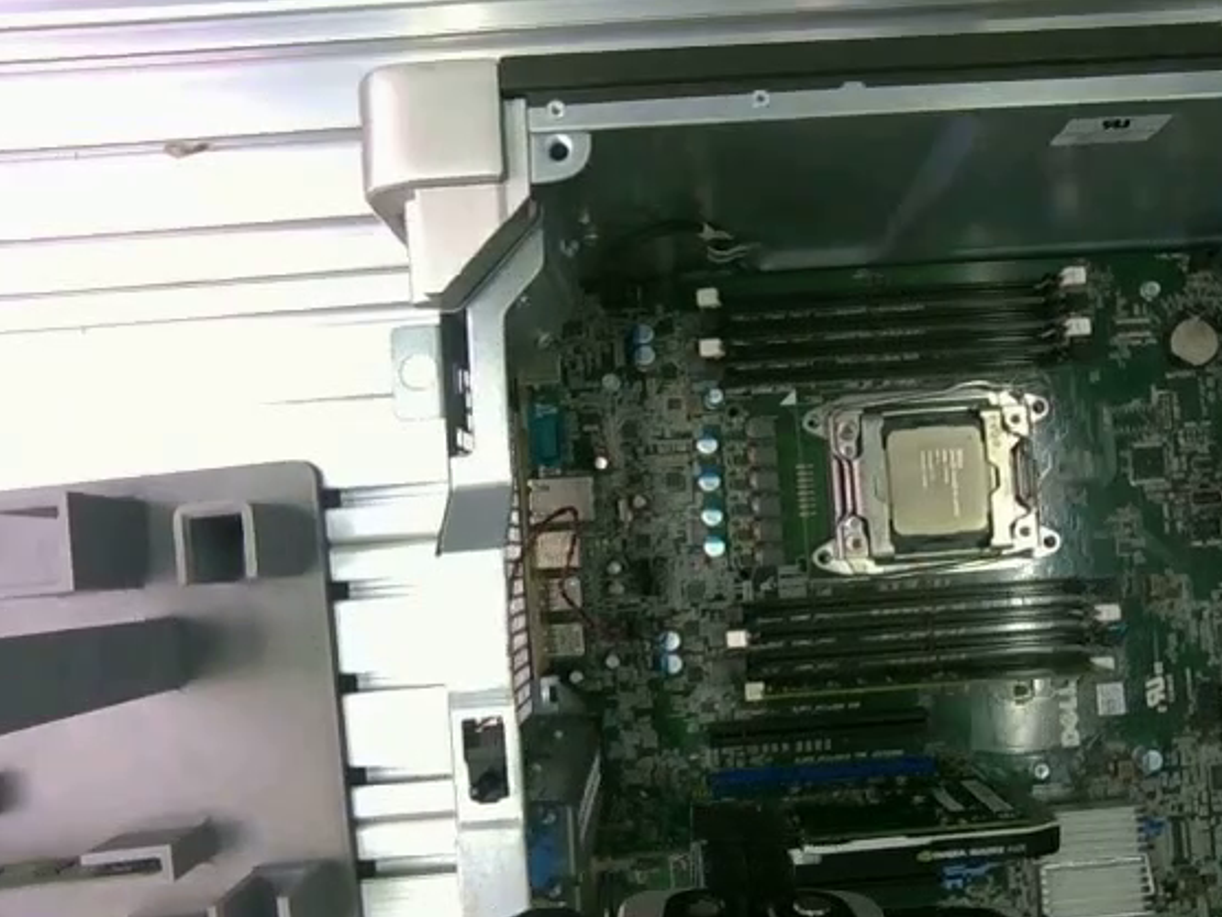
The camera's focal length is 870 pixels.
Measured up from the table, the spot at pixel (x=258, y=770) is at 0.0in.
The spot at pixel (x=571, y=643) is 1.0in above the table.
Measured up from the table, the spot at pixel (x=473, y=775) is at 6.3in.
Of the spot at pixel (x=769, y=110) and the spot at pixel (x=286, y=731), the spot at pixel (x=769, y=110) is higher.
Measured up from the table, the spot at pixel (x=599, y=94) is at 6.4in.
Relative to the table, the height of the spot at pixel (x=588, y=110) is 6.4in.
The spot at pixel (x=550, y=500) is 1.6in above the table.
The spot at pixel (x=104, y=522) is 0.9in above the table.
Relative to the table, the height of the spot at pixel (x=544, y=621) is 1.1in.
